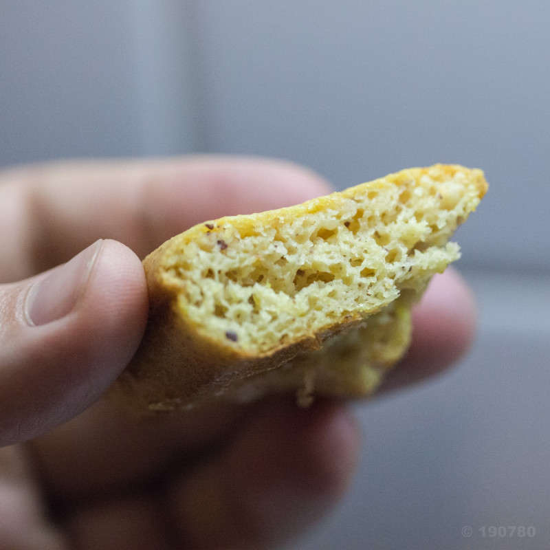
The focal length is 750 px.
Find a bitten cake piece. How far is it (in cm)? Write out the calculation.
Pixel: (298, 293)
Opposite edges: (111, 392), (485, 192)
Apparent size = sqrt((485 - 111)^2 + (392 - 192)^2) = 424 px
Real size ≈ 5.0 cm
Distance from the camera = focal length * real size / apparent size = 750 * 5.0 / 424 = 8.8 cm
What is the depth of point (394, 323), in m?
0.111
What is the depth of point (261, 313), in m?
0.083
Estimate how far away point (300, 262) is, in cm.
8.6
